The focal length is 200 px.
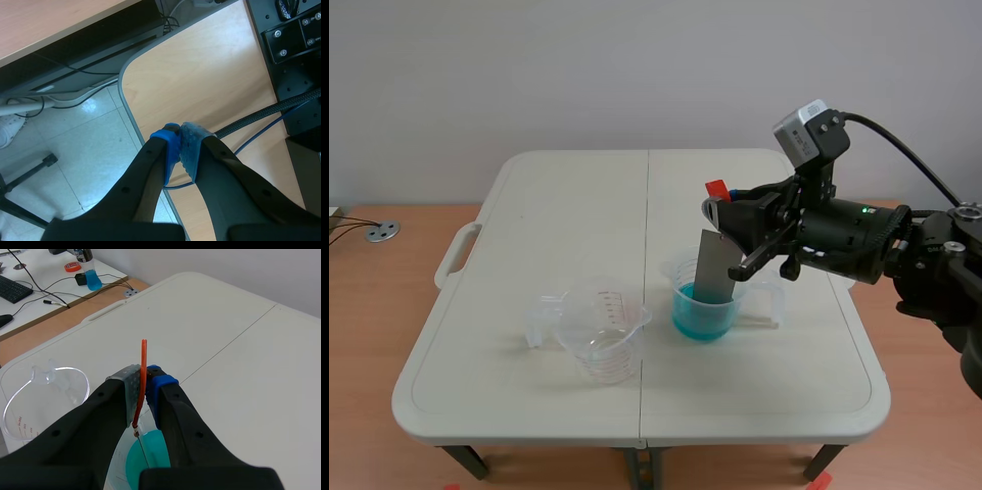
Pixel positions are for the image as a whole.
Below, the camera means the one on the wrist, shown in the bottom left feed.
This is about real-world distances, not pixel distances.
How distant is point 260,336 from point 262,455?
0.728 feet

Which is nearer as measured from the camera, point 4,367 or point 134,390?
point 134,390

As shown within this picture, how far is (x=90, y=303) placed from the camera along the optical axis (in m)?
0.884

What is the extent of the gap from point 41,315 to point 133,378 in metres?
0.908

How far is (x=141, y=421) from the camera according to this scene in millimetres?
279

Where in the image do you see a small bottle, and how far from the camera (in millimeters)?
(90,268), 883 millimeters

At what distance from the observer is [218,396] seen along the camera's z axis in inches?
11.80

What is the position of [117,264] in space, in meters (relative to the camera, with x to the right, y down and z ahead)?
(-0.248, -0.557, 1.050)

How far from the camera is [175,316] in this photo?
1.406ft

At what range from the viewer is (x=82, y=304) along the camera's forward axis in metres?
0.884

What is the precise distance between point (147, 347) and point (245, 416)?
0.207 meters

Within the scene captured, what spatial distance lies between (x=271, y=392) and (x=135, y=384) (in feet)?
0.842

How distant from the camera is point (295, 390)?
0.966 feet

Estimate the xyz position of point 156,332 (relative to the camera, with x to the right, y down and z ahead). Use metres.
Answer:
(-0.014, -0.074, 0.402)

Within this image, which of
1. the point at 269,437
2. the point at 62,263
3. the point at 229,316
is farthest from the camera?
the point at 62,263

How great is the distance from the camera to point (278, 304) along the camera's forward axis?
1.396 feet

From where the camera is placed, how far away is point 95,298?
0.906m

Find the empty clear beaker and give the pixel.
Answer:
(42, 394)

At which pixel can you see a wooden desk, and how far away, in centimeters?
(55, 319), 82.6 centimeters

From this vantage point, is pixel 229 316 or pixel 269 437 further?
pixel 229 316
